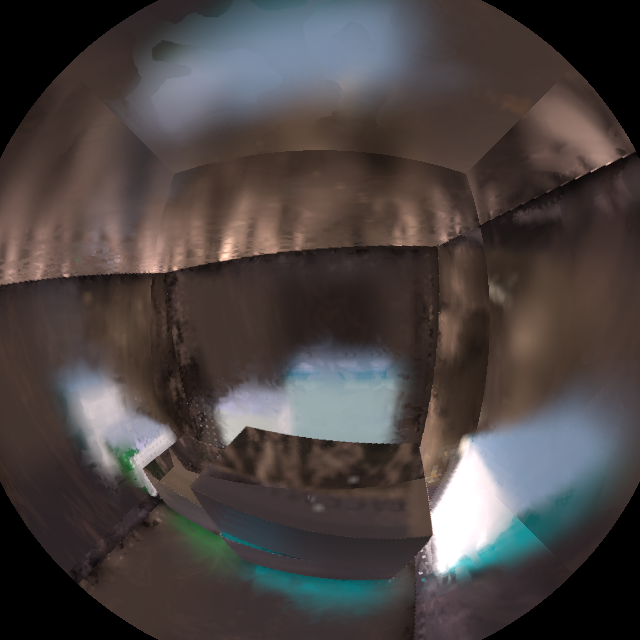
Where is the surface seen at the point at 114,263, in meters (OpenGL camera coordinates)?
(-0.194, 0.053, -0.133)

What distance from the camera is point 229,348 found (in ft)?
0.899

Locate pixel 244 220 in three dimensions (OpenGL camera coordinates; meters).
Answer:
(-0.042, 0.056, -0.108)

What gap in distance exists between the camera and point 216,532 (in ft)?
0.519

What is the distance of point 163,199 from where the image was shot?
0.197ft

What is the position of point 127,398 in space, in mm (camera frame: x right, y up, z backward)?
(-255, -104, -192)

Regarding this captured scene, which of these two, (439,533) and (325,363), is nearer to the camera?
(439,533)

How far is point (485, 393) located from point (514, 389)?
33 millimetres

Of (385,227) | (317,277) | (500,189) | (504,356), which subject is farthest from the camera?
(317,277)

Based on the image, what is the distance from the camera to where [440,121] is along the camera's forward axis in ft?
0.097

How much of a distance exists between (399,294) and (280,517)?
9.14 inches

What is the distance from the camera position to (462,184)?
59 millimetres

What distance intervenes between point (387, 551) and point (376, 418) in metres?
0.177

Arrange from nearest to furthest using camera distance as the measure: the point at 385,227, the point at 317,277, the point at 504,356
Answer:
the point at 504,356
the point at 385,227
the point at 317,277

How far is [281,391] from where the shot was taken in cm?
27.0

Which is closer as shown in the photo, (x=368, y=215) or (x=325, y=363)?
(x=368, y=215)

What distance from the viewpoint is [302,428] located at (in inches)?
10.82

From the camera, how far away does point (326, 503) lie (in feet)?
0.369

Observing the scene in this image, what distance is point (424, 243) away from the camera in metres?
0.184

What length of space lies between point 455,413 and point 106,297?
0.393m

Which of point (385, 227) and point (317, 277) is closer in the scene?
point (385, 227)

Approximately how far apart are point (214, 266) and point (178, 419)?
10.12 inches

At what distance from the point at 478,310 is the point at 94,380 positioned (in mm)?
384
